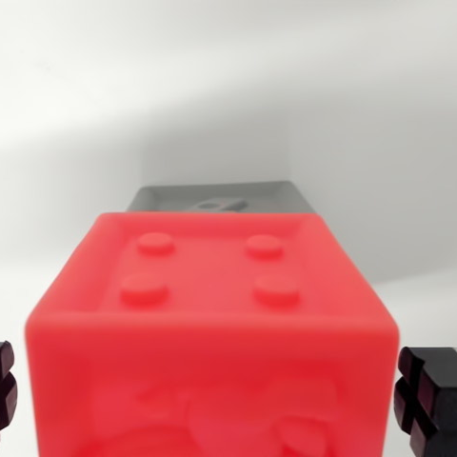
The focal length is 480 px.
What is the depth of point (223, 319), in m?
0.071
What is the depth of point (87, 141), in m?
0.166
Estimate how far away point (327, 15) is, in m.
0.154
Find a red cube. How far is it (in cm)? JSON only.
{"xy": [190, 335], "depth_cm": 7.0}
